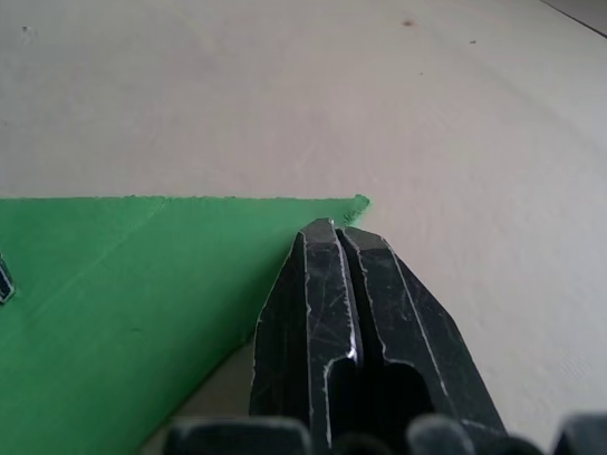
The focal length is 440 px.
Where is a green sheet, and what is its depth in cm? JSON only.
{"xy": [142, 288], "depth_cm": 9.4}
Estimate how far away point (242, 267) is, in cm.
9.9
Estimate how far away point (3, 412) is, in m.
0.079
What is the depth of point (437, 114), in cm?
12.9
